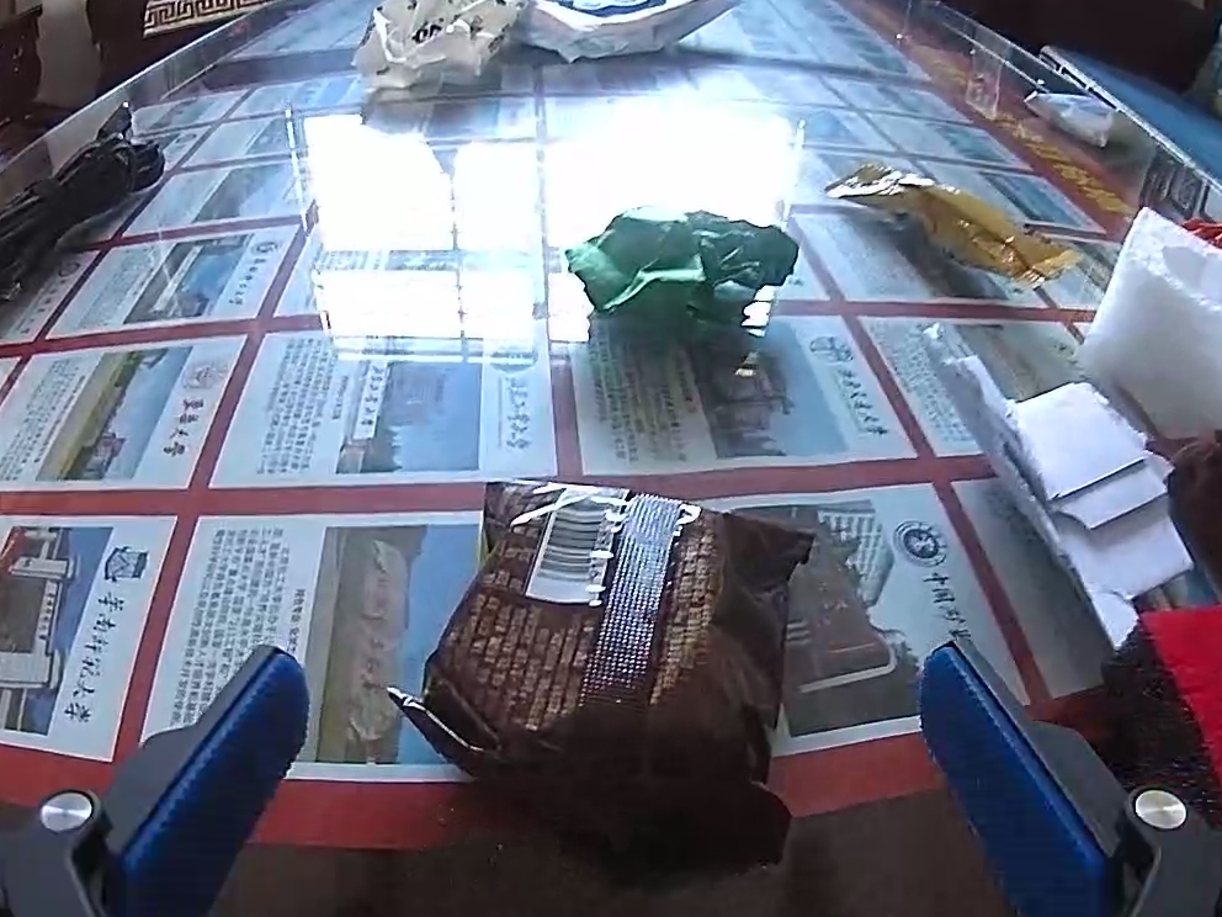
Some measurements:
If a cord tied at the lens exactly reached the gold wrapper at (956,218), would it be too short for the dark brown wrapper at (607,663)? Return JSON. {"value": "no"}
To touch the dark brown wrapper at (607,663) and then the gold wrapper at (956,218), should the gripper travel to the left or right? Return JSON. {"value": "right"}
Sweeping your eyes across this photo in one direction, from which side, left or right, should you start so that the dark brown wrapper at (607,663) is seen before the gold wrapper at (956,218)? Return JSON. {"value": "left"}
Pulled directly away from the camera, would the dark brown wrapper at (607,663) lead the way ahead of the gold wrapper at (956,218)? Return JSON. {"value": "no"}
If pixels are streamed from the bottom row upward, does the dark brown wrapper at (607,663) arrive before the gold wrapper at (956,218)? Return JSON. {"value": "yes"}
